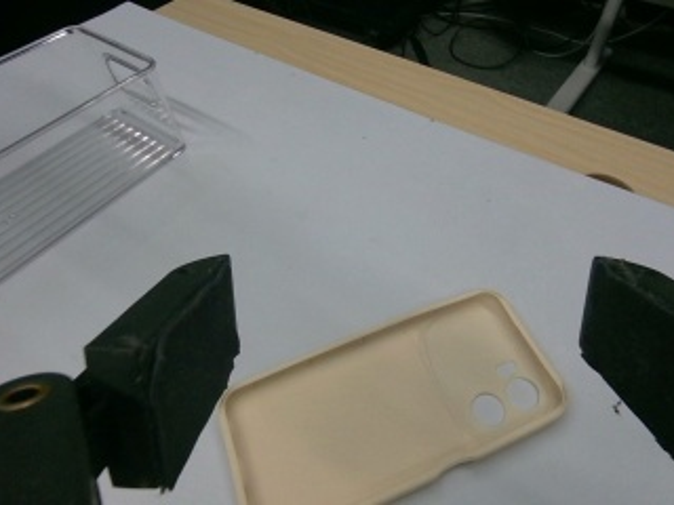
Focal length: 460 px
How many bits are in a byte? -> Eight bits
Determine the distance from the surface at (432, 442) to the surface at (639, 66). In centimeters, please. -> 173.6 cm.
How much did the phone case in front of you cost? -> I can't tell its price from what I see.
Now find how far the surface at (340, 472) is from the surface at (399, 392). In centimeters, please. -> 4.9 cm.
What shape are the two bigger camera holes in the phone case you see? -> Round
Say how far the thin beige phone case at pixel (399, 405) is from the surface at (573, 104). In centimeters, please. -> 139.8 cm.
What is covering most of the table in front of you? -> A plain white sheet
